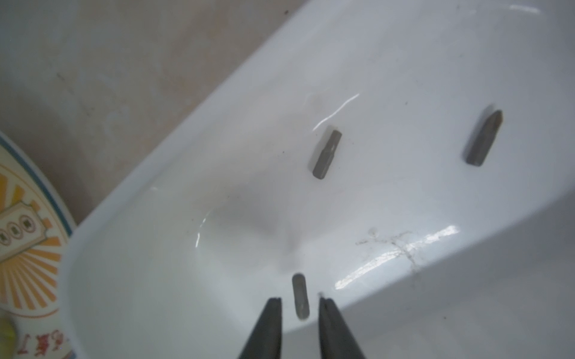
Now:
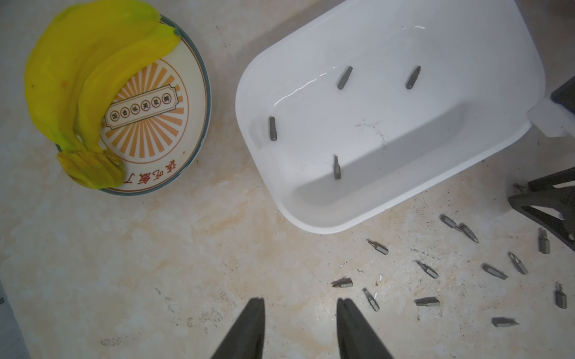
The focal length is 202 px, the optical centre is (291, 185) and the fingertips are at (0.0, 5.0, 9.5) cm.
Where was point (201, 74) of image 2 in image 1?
[45, 196]
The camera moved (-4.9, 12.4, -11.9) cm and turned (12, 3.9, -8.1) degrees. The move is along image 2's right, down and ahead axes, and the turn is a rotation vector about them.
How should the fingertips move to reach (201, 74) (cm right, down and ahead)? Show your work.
Match in image 1: (45, 196)
Lens distortion: small
Without the rotation = (45, 196) rotated by (-12, -3.9, 8.1) degrees = (1, 202)
Parallax in x = 1 − 201 = -200 px
Pixels from centre = 1 − 291 = -290 px
Depth = (focal length × move right − pixels from centre × move ahead) / parallax = (202 × (-4.9) − (-290) × (-11.9)) / (-200) = (-989.8 − 3451) / (-200) = -4440.8 / (-200) = 22.2 cm
Right of the camera ≈ -10.0 cm
Down from the camera ≈ -11.5 cm
From the fingertips = (right, down, depth) − fingertips = (-10.0, -11.5, 22.2) − (0.0, 5.0, 9.5) = (-10.0, -16.5, 12.7) cm
Between the fingers? no
